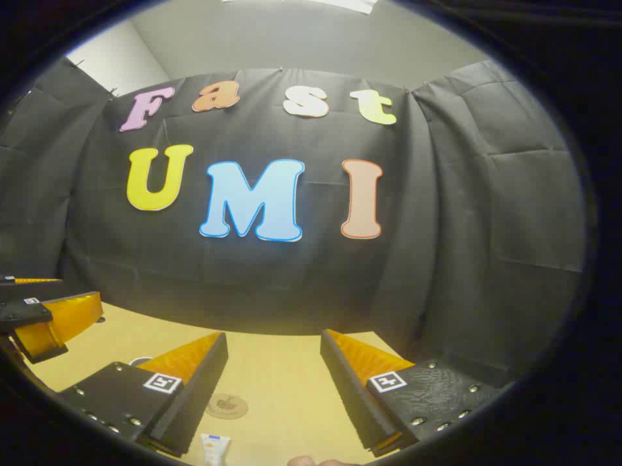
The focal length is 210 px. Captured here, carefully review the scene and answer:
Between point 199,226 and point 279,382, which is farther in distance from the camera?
point 199,226

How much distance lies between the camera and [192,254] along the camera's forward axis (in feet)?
2.104

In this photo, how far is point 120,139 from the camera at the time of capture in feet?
1.905

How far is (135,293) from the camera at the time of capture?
22.87 inches

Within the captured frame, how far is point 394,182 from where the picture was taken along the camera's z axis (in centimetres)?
74.6

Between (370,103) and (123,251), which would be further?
(370,103)

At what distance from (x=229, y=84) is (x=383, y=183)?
0.889 metres

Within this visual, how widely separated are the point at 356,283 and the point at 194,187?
27.60 inches

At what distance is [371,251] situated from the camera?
27.57 inches

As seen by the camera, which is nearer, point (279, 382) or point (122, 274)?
point (279, 382)

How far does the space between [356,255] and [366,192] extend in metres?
0.249

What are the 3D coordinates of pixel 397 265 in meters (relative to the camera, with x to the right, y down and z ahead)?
(0.315, 0.129, 0.697)

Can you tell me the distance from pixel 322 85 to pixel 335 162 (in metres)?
0.524

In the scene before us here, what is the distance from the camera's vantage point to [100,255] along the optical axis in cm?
54.1

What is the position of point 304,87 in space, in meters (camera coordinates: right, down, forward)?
(0.005, -0.784, 0.765)

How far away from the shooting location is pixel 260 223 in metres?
0.661

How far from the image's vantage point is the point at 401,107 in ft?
2.618
